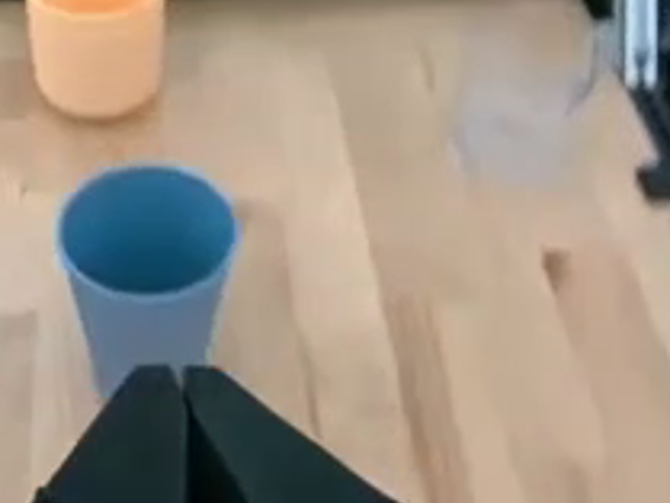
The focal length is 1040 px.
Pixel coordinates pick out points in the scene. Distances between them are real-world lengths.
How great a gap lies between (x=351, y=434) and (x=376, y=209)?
15.5cm

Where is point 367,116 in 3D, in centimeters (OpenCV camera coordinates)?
(1.7, -8.6, 68.6)

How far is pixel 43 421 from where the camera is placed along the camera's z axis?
508 millimetres

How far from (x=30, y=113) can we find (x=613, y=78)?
38.4 centimetres

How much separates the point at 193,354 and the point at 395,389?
0.376 feet

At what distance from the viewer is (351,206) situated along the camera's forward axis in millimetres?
633

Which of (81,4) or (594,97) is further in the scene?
(594,97)

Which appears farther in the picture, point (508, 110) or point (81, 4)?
point (508, 110)

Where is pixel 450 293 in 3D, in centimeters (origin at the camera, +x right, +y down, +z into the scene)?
(5.9, 2.3, 60.0)

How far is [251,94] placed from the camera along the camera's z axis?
0.687 meters

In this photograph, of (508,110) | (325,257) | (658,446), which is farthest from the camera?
(508,110)

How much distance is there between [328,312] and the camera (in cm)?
58.0

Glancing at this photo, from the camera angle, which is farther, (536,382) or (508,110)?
(508,110)

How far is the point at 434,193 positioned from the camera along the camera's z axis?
0.650m

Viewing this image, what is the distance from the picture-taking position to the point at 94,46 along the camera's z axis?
0.599m

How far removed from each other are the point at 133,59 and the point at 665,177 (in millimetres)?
323

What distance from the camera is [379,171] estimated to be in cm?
65.6

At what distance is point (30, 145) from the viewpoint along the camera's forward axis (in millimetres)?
631

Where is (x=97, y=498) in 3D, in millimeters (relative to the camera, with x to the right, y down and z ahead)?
(-17, 18, 73)

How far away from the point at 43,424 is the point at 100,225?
107 millimetres

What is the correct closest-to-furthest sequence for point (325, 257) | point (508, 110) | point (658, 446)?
point (658, 446) → point (325, 257) → point (508, 110)

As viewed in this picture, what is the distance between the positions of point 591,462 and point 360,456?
0.110 metres

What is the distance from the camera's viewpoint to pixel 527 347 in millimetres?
583
